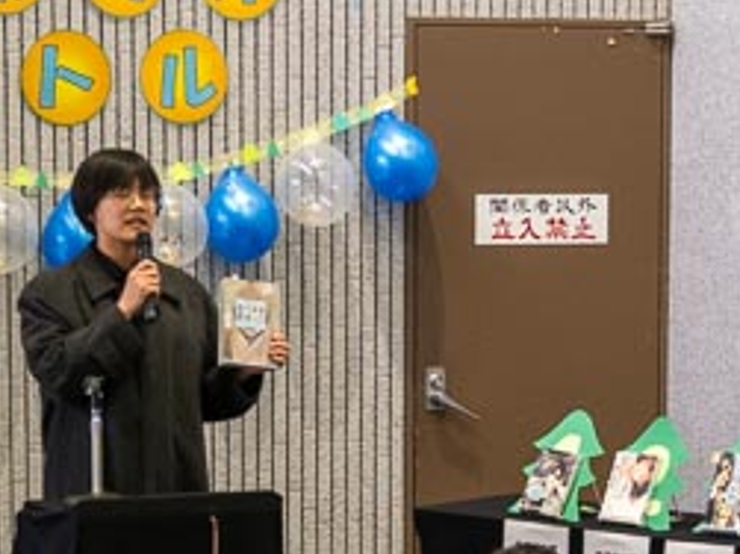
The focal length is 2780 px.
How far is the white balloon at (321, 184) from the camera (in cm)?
920.3
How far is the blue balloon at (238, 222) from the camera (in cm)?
896.1
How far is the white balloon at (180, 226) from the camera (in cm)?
903.1
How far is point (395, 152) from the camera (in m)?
9.195
